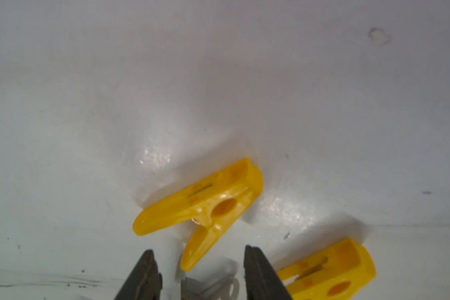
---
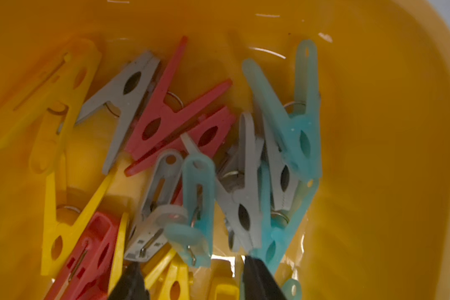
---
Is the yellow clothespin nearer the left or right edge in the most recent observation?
left
